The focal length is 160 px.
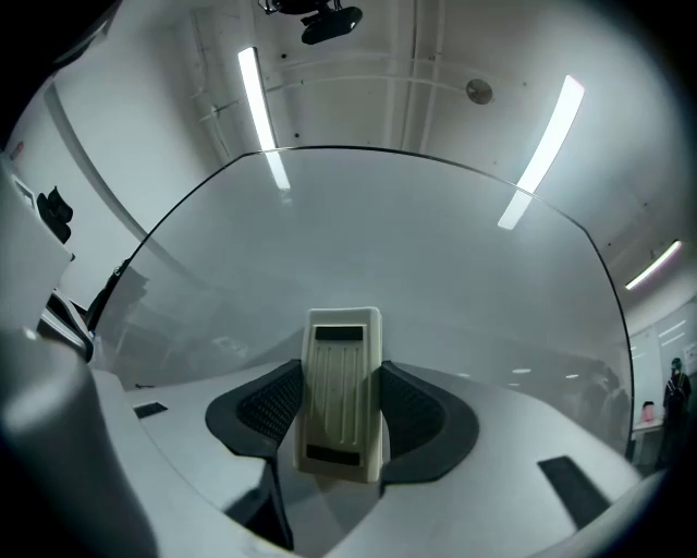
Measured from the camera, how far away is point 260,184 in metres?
0.296

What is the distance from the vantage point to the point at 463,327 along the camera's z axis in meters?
0.129

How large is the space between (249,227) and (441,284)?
26.2 cm

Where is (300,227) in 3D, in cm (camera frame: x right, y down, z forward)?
(-6.3, -6.6, 20.9)

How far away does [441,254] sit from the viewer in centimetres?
17.4

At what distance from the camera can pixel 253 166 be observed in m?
0.371

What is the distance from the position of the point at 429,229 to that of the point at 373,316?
6.11 inches

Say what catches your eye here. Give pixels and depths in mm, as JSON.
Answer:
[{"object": "pale eraser", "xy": [343, 371], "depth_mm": 94}]

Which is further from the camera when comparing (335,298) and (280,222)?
(280,222)

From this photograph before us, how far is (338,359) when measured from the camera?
0.319 feet

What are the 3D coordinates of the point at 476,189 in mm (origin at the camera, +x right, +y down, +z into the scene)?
(258, -177, 257)

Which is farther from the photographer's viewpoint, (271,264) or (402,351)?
(271,264)

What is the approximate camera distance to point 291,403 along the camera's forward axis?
0.080 metres

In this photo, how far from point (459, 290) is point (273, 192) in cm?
32.5

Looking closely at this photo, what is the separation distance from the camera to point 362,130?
5.153ft

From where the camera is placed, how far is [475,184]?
0.267 m

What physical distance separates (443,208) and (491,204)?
0.398ft
